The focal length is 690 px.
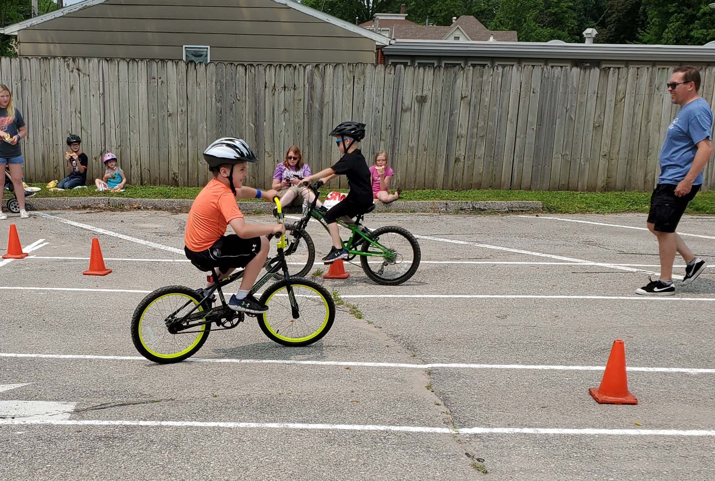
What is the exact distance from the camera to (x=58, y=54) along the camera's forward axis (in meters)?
18.2

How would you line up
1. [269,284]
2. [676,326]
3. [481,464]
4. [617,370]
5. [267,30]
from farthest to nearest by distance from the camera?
[267,30]
[269,284]
[676,326]
[617,370]
[481,464]

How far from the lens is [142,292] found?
24.7 ft

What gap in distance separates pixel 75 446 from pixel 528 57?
22440 mm

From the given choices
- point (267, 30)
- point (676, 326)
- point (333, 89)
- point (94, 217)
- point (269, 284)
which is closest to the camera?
point (676, 326)

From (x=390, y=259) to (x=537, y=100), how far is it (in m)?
7.62

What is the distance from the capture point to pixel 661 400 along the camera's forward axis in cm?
473

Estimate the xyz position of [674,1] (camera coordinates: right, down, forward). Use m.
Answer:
(23.83, -17.93, 51.53)

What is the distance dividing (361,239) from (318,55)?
38.8 ft

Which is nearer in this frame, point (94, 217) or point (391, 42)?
point (94, 217)

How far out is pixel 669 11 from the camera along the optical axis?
5219cm

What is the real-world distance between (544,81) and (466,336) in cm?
940

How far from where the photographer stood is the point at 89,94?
46.7 feet

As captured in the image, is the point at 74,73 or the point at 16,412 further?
the point at 74,73

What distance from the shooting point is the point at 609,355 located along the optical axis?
5309 millimetres

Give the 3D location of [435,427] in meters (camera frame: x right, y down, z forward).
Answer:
(0.48, 1.16, 4.27)

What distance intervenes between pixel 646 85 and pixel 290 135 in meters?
7.39

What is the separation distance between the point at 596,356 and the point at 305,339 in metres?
2.42

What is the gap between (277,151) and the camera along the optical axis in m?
14.3

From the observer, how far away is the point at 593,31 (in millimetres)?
34750

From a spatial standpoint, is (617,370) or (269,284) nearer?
(617,370)

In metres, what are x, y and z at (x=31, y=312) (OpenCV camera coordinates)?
(-3.19, 0.71, 6.71)

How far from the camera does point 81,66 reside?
46.4 ft
